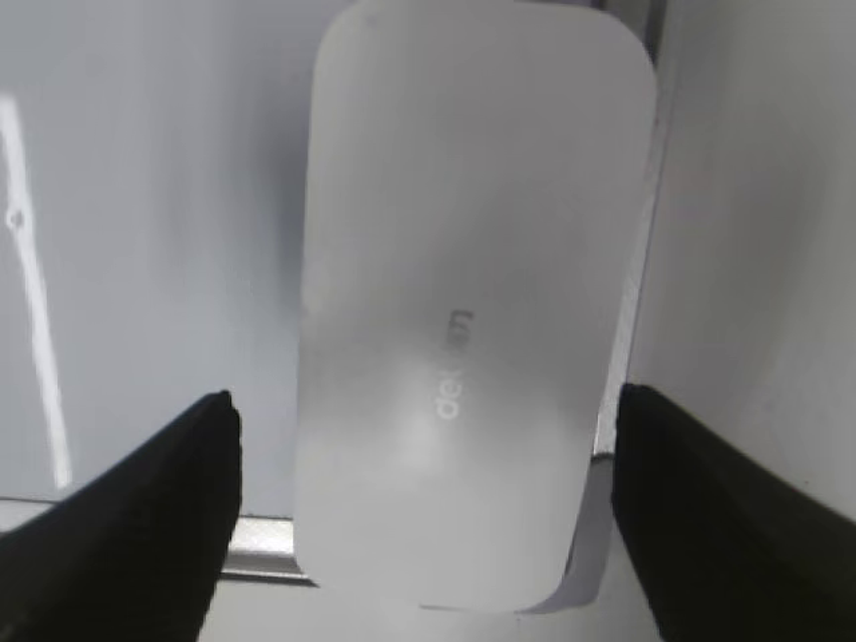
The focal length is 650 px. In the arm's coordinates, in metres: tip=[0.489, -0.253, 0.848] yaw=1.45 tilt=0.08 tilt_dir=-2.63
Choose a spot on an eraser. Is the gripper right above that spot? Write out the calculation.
Eraser: pixel (468, 308)
Going straight down, the gripper lands at: (426, 383)
Gap right in the picture ≈ 0.008 m
Gap up in the picture ≈ 0.017 m
Picture right, in the arm's axes = (cos(yaw), sin(yaw)) = (cos(1.45), sin(1.45)) = (0.121, 0.993)
Picture up, in the arm's axes = (-sin(yaw), cos(yaw)) = (-0.993, 0.121)
Move = gap right × picture right + gap up × picture up = 0.008 × (0.121, 0.993) + 0.017 × (-0.993, 0.121) = (-0.016, 0.010) m
Target = tip + move = (0.489, -0.253) + (-0.016, 0.010) = (0.473, -0.243) m
Length of the move = √((-0.016)² + 0.010²) = 0.019 m
Lined up (within 0.02 m)? 0.019 < 0.02, so yes
